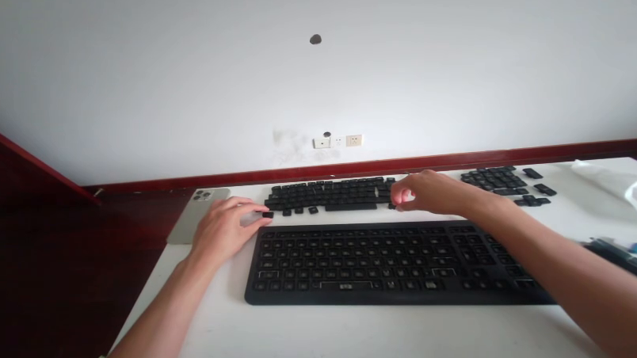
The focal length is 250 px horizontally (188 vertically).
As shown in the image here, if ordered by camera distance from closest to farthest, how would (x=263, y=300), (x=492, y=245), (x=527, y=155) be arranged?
1. (x=263, y=300)
2. (x=492, y=245)
3. (x=527, y=155)

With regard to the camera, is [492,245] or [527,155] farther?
[527,155]

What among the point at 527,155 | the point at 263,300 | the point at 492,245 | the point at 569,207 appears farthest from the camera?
the point at 527,155

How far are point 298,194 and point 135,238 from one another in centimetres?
183.1

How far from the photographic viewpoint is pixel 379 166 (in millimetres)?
1564

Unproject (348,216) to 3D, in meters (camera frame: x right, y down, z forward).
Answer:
(0.052, 0.086, 0.427)

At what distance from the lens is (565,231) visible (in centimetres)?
38.2

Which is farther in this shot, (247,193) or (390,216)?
(247,193)

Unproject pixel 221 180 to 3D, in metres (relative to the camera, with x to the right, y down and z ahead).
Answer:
(-0.681, 0.015, 1.692)

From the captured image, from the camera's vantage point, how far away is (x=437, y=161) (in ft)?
4.912

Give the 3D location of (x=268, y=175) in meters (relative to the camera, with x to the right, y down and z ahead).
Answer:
(-0.325, -0.029, 1.582)

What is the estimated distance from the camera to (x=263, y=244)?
1.279ft

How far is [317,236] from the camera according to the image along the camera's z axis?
39.6 cm

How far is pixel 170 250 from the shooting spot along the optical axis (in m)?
0.411

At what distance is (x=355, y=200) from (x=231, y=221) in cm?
22.1

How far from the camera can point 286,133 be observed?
1.276 meters

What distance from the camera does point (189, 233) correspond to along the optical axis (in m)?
0.435

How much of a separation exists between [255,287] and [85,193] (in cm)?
188.4

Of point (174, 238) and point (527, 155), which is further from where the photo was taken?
point (527, 155)

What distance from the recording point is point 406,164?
5.023 ft

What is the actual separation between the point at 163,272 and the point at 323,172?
1.287 meters

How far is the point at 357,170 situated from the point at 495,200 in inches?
51.12

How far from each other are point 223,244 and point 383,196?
0.298m
